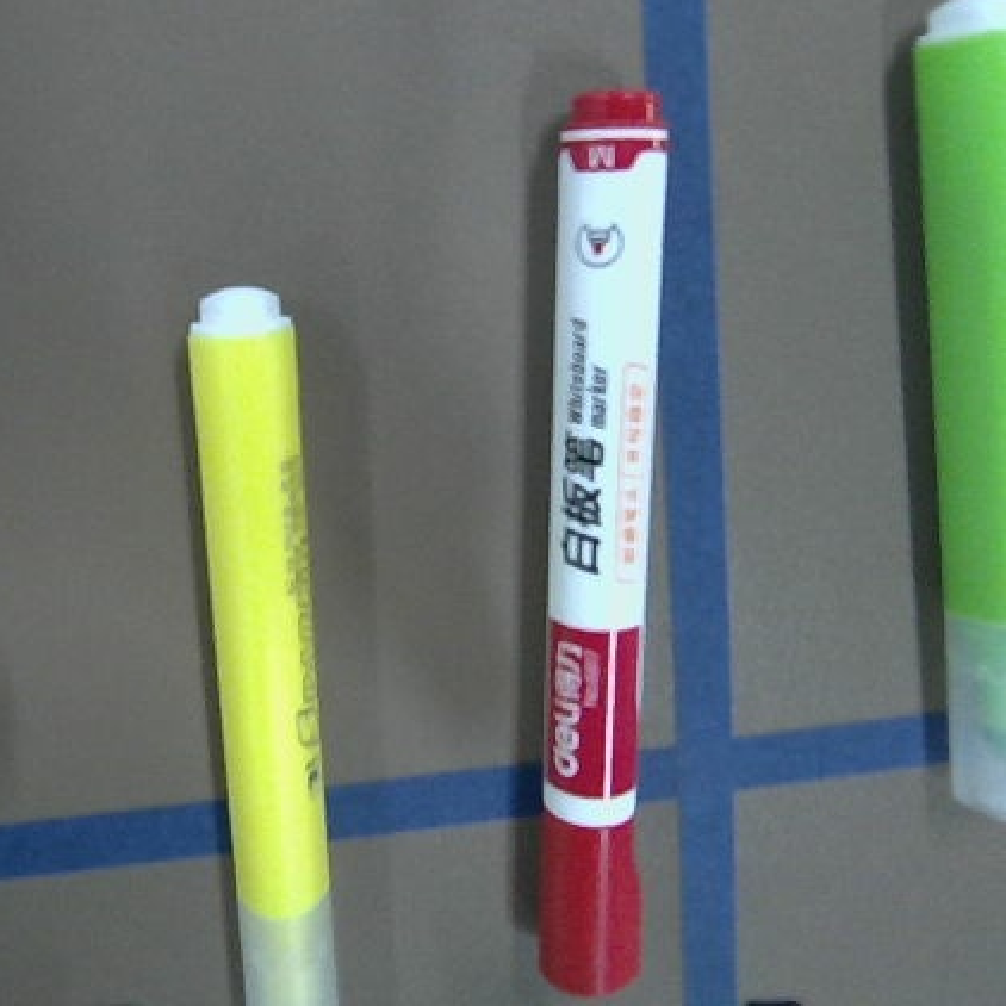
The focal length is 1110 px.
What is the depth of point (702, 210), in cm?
17.7
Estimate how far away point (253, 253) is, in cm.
17.3
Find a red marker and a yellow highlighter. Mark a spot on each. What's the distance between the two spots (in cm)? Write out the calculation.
Red marker: pixel (597, 578), depth ≈ 17.0 cm
Yellow highlighter: pixel (261, 651), depth ≈ 17.0 cm
Offset in the image plane ≈ 5.3 cm
Depth offset = 17.0 - 17.0 = 0.0 cm
Total distance = √(offset in the image plane² + depth offset²) = √(5.3² + 0.0²) = 5.3 cm
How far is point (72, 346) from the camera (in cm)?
17.2
